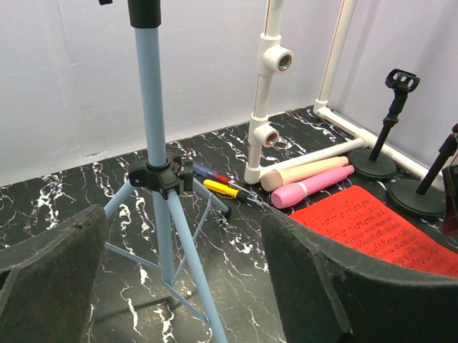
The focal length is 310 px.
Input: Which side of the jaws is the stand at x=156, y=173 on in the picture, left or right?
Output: left
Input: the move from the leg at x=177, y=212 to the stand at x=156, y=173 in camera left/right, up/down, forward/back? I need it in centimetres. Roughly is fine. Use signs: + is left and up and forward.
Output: 2, 4, -1
